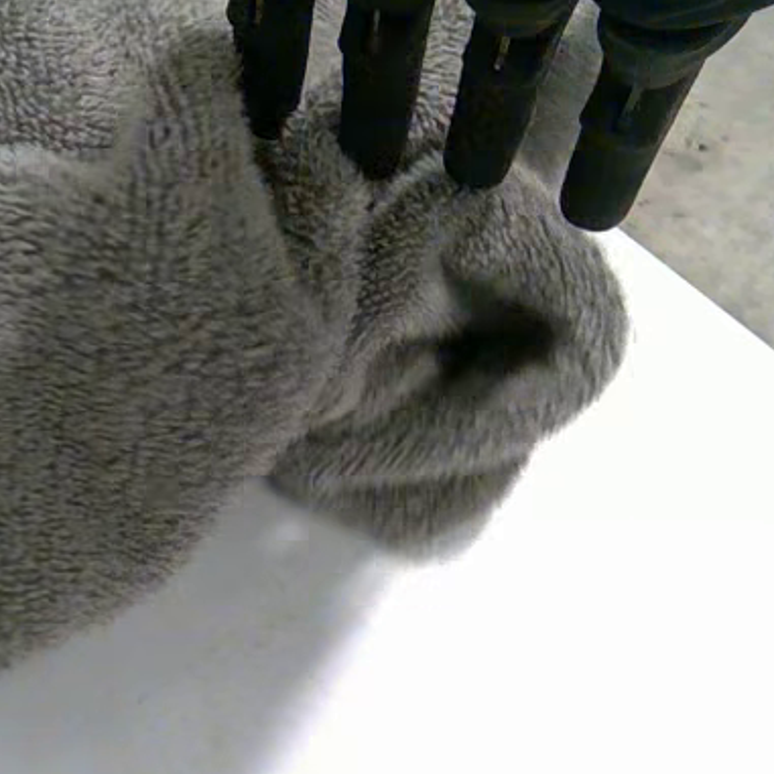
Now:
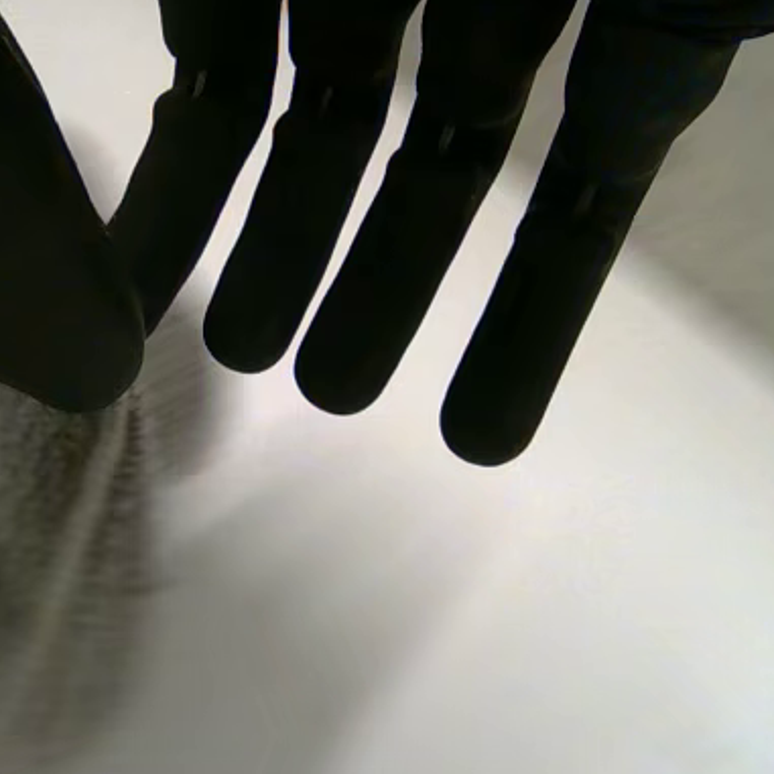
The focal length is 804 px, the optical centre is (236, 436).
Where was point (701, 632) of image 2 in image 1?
out of view
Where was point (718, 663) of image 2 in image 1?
out of view
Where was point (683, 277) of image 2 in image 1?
[713, 265]
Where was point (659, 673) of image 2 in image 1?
out of view
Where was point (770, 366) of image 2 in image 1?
out of view
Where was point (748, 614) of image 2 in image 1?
out of view
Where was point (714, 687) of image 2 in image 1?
out of view
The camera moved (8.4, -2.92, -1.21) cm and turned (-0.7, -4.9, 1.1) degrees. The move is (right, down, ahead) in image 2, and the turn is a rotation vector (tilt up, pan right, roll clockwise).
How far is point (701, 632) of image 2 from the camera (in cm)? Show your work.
In image 1: out of view, so can't triangulate
Depth ≈ 32.2 cm
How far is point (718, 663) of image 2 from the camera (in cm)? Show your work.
In image 1: out of view, so can't triangulate
Depth ≈ 31.3 cm
